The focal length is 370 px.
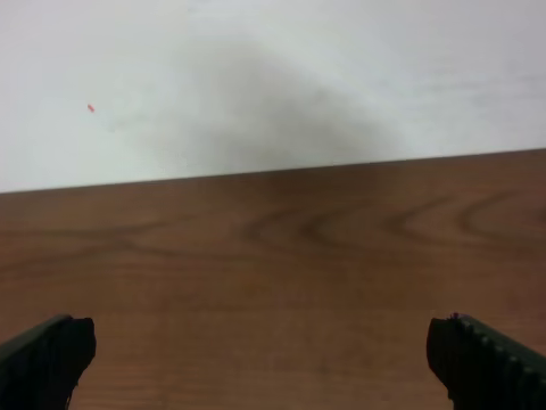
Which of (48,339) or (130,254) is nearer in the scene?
(48,339)

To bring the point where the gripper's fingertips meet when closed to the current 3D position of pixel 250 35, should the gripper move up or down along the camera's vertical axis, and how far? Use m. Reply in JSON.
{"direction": "up", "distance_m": 0.202}

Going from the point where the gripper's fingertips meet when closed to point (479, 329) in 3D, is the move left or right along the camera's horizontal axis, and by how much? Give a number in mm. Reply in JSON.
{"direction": "right", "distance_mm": 49}

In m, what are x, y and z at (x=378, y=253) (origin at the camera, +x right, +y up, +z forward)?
(0.139, -0.064, 0.495)

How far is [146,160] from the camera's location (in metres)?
0.542

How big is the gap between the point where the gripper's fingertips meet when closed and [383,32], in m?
0.358

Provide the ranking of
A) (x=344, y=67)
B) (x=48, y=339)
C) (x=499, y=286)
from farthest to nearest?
1. (x=499, y=286)
2. (x=344, y=67)
3. (x=48, y=339)

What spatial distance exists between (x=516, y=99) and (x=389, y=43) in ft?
0.642

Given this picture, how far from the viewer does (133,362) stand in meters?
0.463

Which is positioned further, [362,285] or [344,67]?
[362,285]

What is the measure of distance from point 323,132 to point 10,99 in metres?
0.389

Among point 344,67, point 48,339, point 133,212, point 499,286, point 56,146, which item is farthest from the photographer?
point 133,212

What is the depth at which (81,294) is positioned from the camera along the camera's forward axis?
515 mm

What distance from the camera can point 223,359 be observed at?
0.454m

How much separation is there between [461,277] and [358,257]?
5.01 inches

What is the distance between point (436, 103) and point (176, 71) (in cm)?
31.0

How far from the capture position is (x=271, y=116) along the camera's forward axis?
0.470 metres

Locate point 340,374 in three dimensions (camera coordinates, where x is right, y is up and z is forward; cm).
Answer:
(7.9, -19.7, 43.1)

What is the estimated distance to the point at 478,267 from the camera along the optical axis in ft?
1.549

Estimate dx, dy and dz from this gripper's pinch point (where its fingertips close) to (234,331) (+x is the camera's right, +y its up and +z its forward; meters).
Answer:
(-0.045, -0.127, 0.372)

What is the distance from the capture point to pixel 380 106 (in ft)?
1.497

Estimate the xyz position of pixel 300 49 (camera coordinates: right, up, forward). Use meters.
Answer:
(0.028, 0.160, 0.381)

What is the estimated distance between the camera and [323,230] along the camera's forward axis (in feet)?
1.703

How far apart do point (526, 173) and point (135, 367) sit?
0.589 meters

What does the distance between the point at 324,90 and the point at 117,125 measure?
268 millimetres

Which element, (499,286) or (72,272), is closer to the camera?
(499,286)

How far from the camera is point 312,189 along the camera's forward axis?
0.551 m
